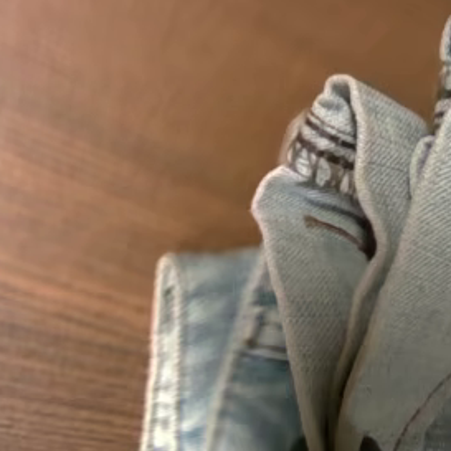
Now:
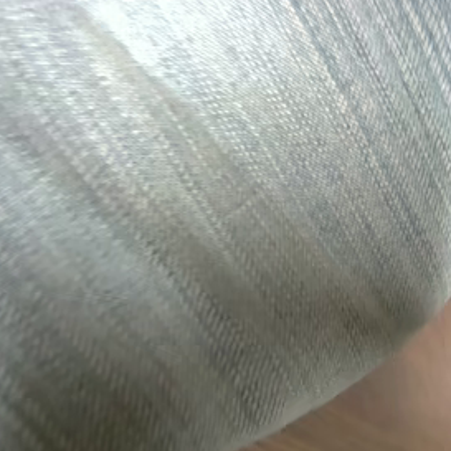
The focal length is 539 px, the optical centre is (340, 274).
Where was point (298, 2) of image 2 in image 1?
out of view
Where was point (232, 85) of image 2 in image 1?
out of view
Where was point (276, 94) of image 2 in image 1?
out of view
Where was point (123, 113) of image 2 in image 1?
out of view
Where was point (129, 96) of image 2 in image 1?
out of view
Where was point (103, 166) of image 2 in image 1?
out of view
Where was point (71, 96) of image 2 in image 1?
out of view
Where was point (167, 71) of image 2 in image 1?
out of view
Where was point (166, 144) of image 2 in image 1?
out of view
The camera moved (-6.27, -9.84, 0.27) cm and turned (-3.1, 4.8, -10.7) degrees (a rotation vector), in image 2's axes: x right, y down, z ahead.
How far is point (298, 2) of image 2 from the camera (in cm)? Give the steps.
Same point in image 1: out of view, so can't triangulate
Depth by eye ≈ 10.8 cm
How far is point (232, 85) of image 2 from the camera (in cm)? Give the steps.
Same point in image 1: out of view, so can't triangulate
Depth by eye ≈ 10.6 cm
